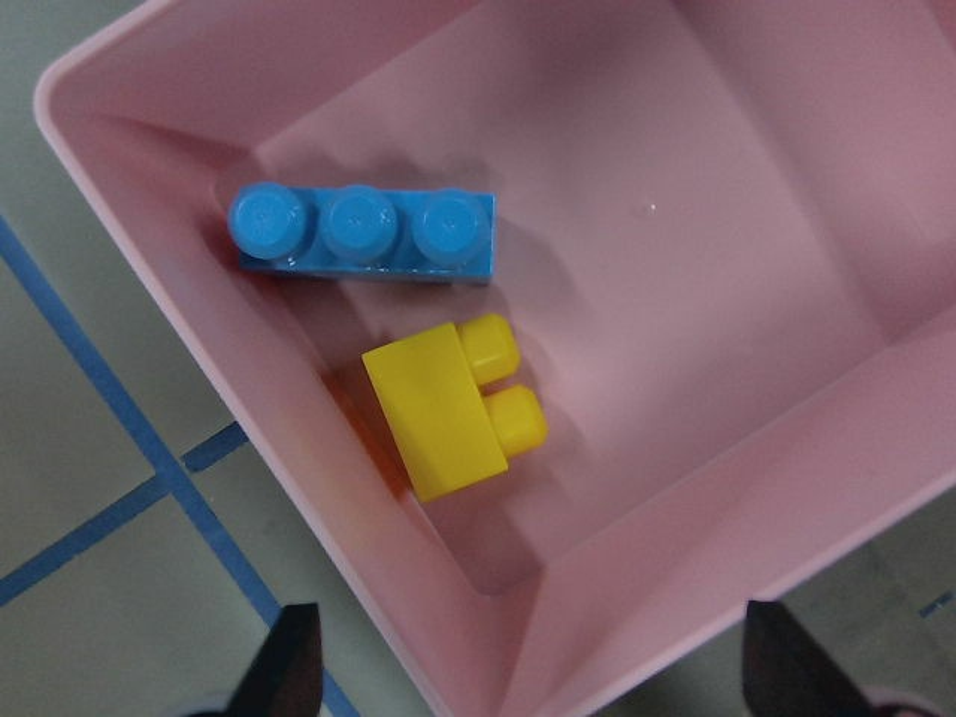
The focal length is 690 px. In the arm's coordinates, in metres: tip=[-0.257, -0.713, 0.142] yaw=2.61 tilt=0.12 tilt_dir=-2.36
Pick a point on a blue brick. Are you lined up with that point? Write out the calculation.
Blue brick: pixel (350, 232)
Where the gripper would land: (504, 494)
Error right in the picture ≈ -0.053 m
Error up in the picture ≈ 0.101 m
Picture right, in the arm's axes = (cos(yaw), sin(yaw)) = (cos(2.61), sin(2.61)) = (-0.862, 0.507)
Picture up, in the arm's axes = (-sin(yaw), cos(yaw)) = (-0.507, -0.862)
Move = error right · picture right + error up · picture up = -0.053 · (-0.862, 0.507) + 0.101 · (-0.507, -0.862) = (-0.006, -0.114) m
Goal = tip + move = (-0.257, -0.713) + (-0.006, -0.114) = (-0.263, -0.827) m
Distance to move = √((-0.006)² + (-0.114)²) = 0.114 m
Lined up (within 0.02 m)? 0.114 ≥ 0.02, so no
